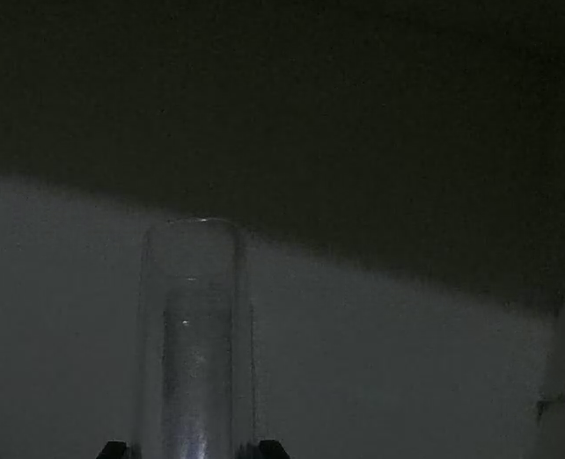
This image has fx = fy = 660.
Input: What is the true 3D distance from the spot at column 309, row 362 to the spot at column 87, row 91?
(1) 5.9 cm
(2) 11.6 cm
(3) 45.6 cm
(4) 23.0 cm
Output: 2
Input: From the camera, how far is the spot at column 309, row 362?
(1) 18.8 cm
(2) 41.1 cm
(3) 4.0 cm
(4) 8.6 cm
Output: 1
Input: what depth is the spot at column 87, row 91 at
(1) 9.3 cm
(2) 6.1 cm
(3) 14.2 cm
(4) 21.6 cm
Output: 4
